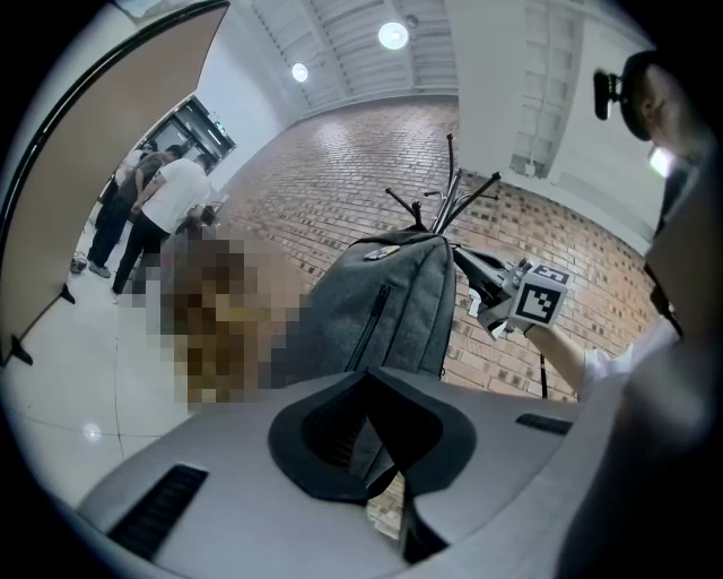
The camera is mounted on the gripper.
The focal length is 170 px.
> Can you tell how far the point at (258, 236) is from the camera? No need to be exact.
About 1.48 m from the camera.
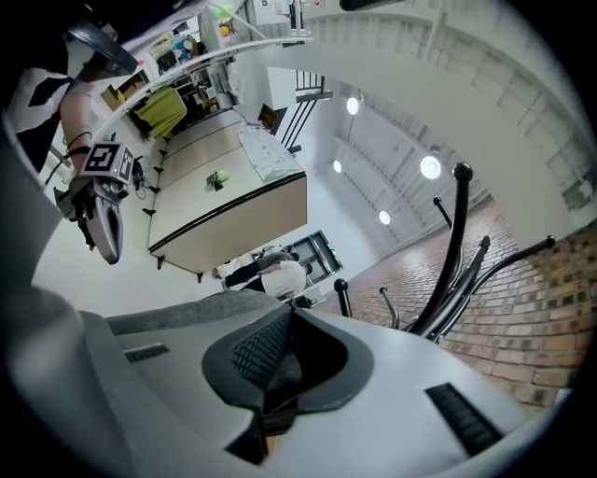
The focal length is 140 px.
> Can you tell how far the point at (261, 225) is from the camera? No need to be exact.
About 1.53 m from the camera.
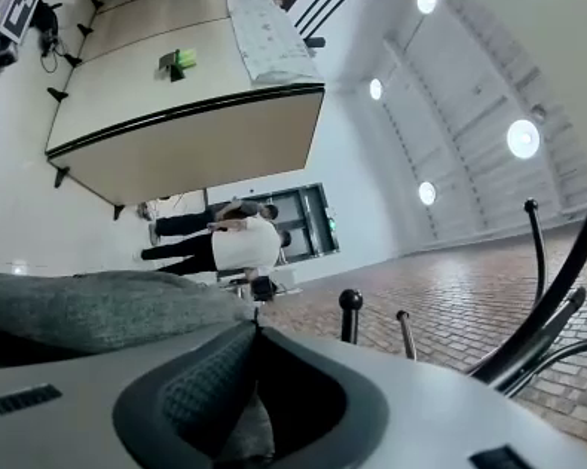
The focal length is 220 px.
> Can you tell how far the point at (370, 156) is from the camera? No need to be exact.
About 4.87 m from the camera.
